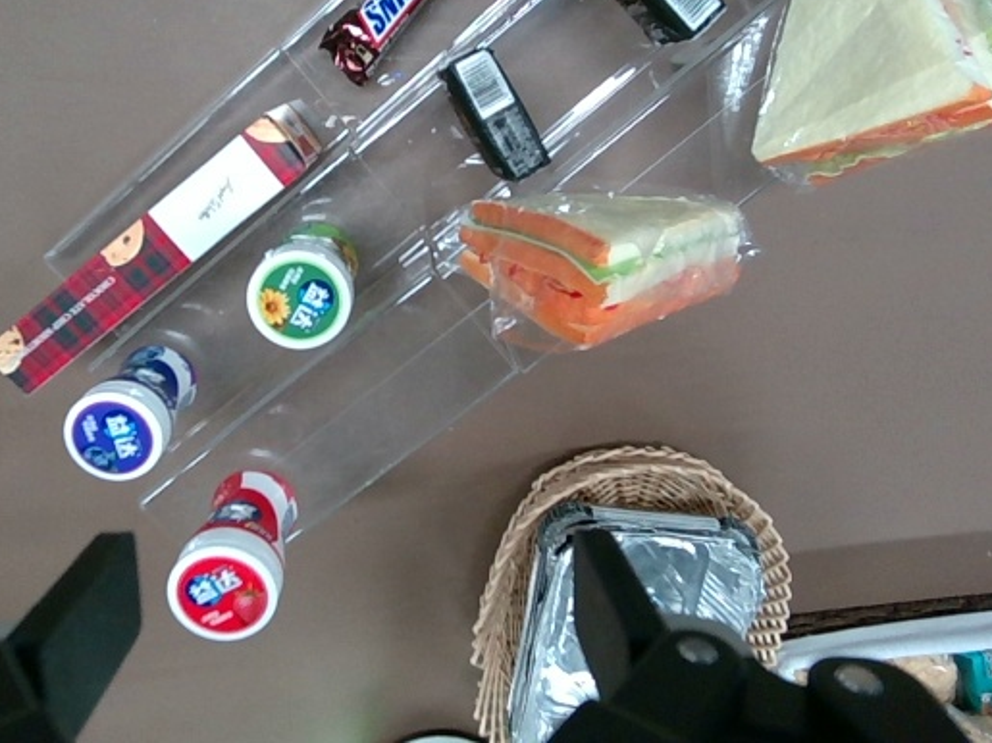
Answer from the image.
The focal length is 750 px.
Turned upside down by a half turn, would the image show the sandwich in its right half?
no
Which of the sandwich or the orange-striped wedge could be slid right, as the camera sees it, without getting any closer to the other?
the sandwich
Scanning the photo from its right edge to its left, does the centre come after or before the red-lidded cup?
before
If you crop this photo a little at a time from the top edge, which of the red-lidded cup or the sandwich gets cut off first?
the sandwich
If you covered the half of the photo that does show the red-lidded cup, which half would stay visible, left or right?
right
